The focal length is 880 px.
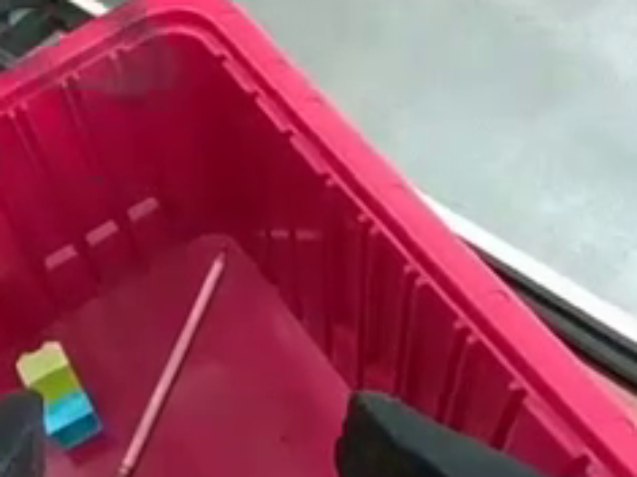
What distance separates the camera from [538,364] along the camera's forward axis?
0.316 metres

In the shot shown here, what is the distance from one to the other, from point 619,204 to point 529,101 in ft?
0.851

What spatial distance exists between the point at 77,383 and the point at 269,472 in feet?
0.405

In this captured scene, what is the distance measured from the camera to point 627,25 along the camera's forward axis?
183.5 centimetres

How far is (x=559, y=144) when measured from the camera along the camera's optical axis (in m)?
1.683

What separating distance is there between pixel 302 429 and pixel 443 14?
1.495m

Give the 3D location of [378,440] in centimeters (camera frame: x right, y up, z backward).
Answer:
(0.6, -2.2, -9.8)

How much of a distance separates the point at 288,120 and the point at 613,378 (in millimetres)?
269

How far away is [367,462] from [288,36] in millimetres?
1813

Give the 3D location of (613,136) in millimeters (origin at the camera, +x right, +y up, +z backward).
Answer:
(495, 174, -1690)

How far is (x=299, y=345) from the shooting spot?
20.77 inches

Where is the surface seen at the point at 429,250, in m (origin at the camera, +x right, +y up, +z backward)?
(0.038, -0.005, -0.341)

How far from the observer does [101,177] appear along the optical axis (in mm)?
483

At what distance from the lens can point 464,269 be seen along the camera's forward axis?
0.335 m

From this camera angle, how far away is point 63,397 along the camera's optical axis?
19.71 inches

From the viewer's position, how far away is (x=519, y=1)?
1.885m

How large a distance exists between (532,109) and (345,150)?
142.4 cm

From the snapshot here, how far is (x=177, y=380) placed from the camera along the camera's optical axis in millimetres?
522
